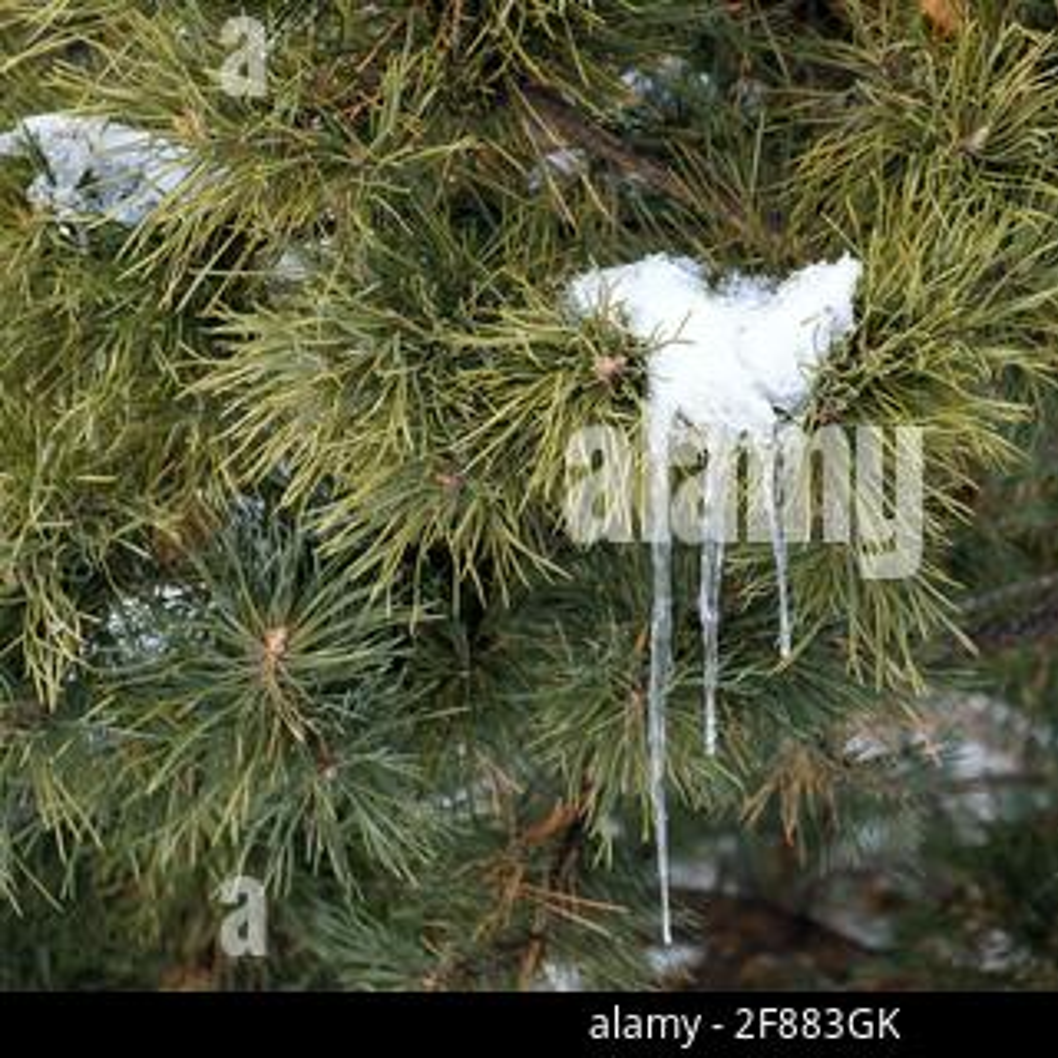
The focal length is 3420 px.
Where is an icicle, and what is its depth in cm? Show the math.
Pixel: (659, 656)
Endpoints: (666, 418), (666, 940)
Apparent size = 940 - 418 = 522 px
Actual size ≈ 16.5 cm
Distance = focal length * actual size / apparent size = 3420 * 16.5 / 522 = 108.1 cm
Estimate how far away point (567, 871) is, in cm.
139.3
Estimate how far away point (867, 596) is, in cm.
115.2
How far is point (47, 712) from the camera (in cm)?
120.5
